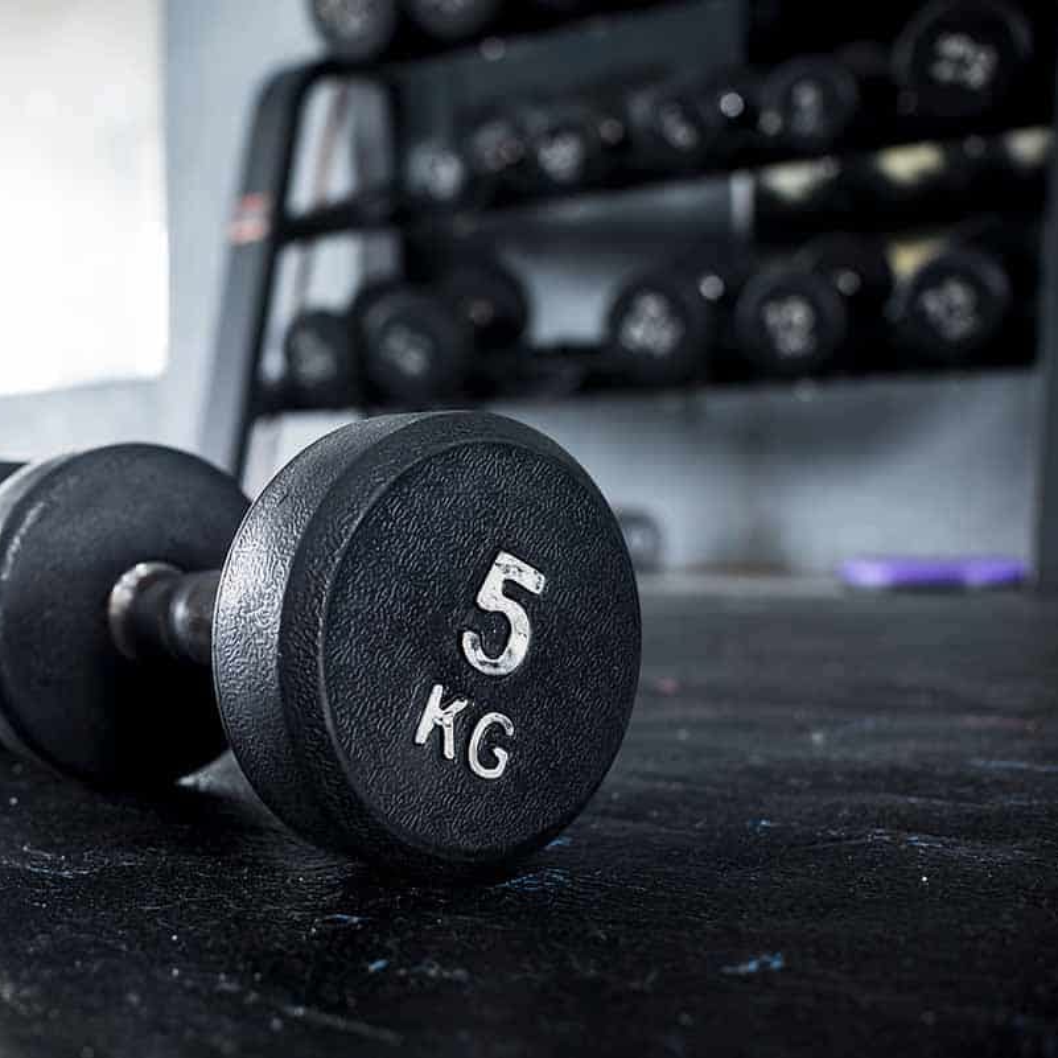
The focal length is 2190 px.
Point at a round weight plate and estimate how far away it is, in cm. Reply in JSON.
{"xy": [429, 641], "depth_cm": 61.2}
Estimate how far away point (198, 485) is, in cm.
79.2
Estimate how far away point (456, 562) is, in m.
0.615
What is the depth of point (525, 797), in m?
0.630
